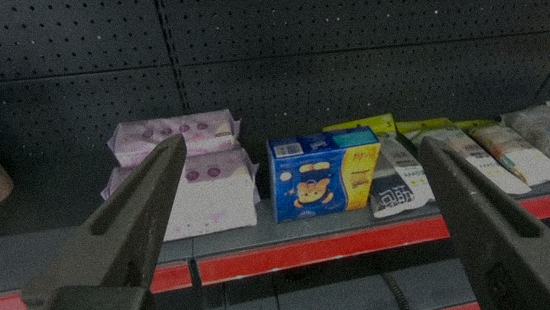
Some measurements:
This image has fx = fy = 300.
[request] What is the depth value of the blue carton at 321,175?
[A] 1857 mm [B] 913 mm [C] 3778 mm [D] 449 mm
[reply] D
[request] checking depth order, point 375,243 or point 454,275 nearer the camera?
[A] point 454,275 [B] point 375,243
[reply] B
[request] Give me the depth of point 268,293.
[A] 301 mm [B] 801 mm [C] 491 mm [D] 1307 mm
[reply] B
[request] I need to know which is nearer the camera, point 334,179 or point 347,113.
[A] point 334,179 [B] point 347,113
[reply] A
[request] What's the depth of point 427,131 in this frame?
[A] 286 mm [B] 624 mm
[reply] B
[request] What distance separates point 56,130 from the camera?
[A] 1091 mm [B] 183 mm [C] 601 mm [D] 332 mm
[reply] C
